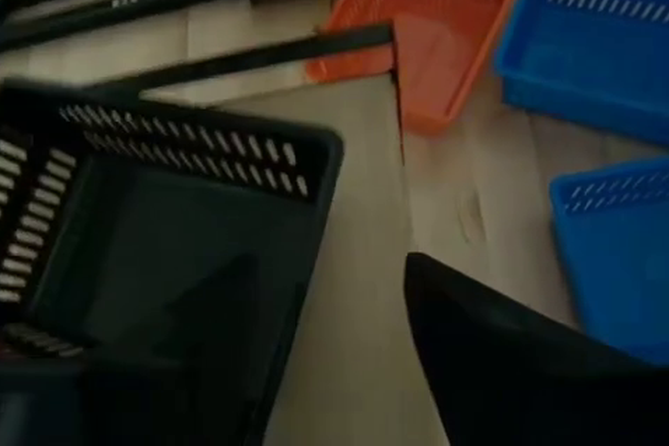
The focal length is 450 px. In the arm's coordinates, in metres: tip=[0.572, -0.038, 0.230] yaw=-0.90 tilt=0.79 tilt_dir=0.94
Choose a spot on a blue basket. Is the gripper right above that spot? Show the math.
Blue basket: pixel (620, 55)
Going straight down, the gripper lands at: (374, 317)
Error right in the image ≈ 0.172 m
Error up in the image ≈ 0.191 m
Image right, in the arm's axes = (cos(yaw), sin(yaw)) = (cos(-0.90), sin(-0.90)) = (0.622, -0.783)
Image up, in the arm's axes = (-sin(yaw), cos(yaw)) = (0.783, 0.622)
Move = error right × image right + error up × image up = 0.172 × (0.622, -0.783) + 0.191 × (0.783, 0.622) = (0.257, -0.016) m
Target = tip + move = (0.572, -0.038) + (0.257, -0.016) = (0.829, -0.054) m
Length of the move = √(0.257² + (-0.016)²) = 0.257 m
Lined up (within 0.02 m)? 0.257 ≥ 0.02, so no
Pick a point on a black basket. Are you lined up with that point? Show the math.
Black basket: pixel (119, 206)
Going straight down, the gripper lands at: (374, 317)
Error right in the image ≈ -0.117 m
Error up in the image ≈ 0.056 m
Image right, in the arm's axes = (cos(yaw), sin(yaw)) = (cos(-0.90), sin(-0.90)) = (0.622, -0.783)
Image up, in the arm's axes = (-sin(yaw), cos(yaw)) = (0.783, 0.622)
Move = error right × image right + error up × image up = -0.117 × (0.622, -0.783) + 0.056 × (0.783, 0.622) = (-0.029, 0.126) m
Target = tip + move = (0.572, -0.038) + (-0.029, 0.126) = (0.543, 0.088) m
Length of the move = √((-0.029)² + 0.126²) = 0.129 m
Lined up (within 0.02 m)? 0.129 ≥ 0.02, so no
